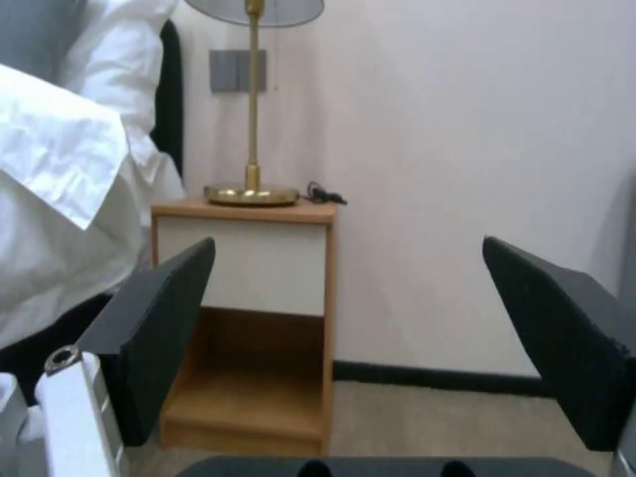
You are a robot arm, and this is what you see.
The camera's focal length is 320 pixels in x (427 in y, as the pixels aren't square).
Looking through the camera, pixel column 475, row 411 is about 93 cm away.
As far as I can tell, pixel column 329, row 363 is 75 cm from the camera.
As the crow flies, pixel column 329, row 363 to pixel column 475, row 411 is 49 cm.
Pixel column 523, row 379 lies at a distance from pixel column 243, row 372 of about 85 cm.
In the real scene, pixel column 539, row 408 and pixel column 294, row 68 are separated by 105 cm, point to point.
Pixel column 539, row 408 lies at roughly 96 cm from the camera.
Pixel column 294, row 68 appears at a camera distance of 96 cm.
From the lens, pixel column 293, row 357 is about 100 cm away.
